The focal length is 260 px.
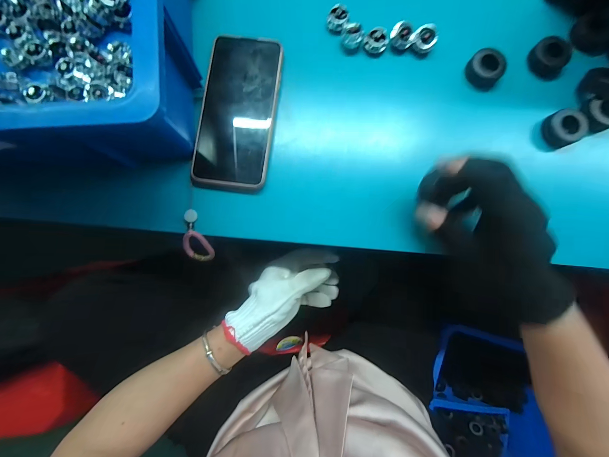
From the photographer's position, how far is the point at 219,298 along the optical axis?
617 millimetres

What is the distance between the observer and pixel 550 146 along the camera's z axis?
286 mm

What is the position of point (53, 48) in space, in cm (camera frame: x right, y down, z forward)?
(-27.9, -20.0, 28.6)

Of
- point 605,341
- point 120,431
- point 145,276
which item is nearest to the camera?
point 120,431

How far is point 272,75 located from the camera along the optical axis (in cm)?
28.5

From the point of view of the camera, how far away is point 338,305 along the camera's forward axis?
2.063 feet

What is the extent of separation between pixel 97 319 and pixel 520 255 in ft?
1.816

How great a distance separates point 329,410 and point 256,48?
1.395 feet

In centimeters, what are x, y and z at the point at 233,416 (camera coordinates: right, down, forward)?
(-9.9, 26.3, 36.0)

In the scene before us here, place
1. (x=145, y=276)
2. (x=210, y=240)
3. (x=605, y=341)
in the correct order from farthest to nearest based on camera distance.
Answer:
(x=605, y=341)
(x=210, y=240)
(x=145, y=276)

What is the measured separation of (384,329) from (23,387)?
76.5 centimetres

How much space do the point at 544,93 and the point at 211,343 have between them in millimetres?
476

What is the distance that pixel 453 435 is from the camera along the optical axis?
2.665 ft

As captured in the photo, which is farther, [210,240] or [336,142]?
[210,240]

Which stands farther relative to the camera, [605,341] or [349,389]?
[605,341]

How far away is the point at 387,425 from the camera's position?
1.013 feet

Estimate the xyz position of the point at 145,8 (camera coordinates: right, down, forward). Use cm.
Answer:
(-11.1, -15.4, 18.1)

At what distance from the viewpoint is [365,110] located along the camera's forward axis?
290mm

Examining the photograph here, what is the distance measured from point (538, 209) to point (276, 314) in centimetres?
26.2

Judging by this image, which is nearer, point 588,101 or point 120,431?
point 120,431

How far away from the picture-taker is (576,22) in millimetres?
297

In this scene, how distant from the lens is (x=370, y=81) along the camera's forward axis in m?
0.295

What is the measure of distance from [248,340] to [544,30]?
50.7cm
